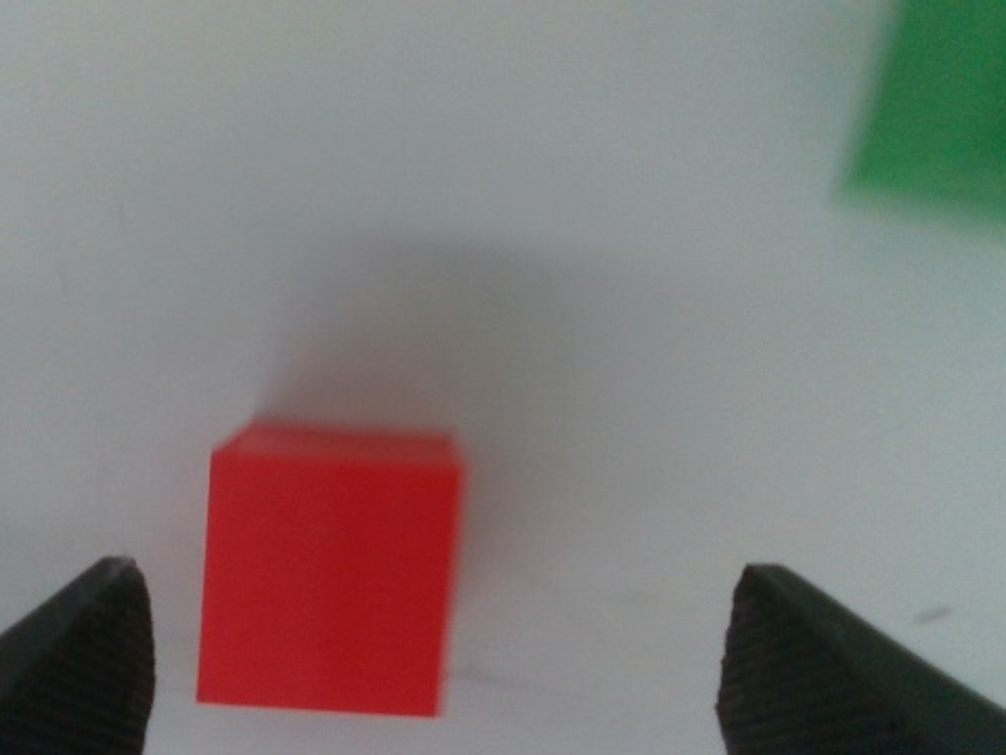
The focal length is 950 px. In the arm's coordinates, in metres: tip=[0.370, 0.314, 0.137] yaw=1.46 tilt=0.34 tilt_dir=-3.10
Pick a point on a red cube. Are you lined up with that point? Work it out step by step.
Red cube: at (334, 512)
Going straight down, the gripper lands at: (440, 550)
Offset right in the image ≈ -0.019 m
Offset up in the image ≈ 0.007 m
Image right, in the arm's axes = (cos(yaw), sin(yaw)) = (cos(1.46), sin(1.46)) = (0.111, 0.994)
Image up, in the arm's axes = (-sin(yaw), cos(yaw)) = (-0.994, 0.111)
Move = offset right × image right + offset up × image up = -0.019 × (0.111, 0.994) + 0.007 × (-0.994, 0.111) = (-0.009, -0.018) m
New position = tip + move = (0.370, 0.314) + (-0.009, -0.018) = (0.361, 0.296) m
Distance to move = √((-0.009)² + (-0.018)²) = 0.02012 m
Lined up (within 0.02 m)? 0.02012 ≥ 0.02, so no
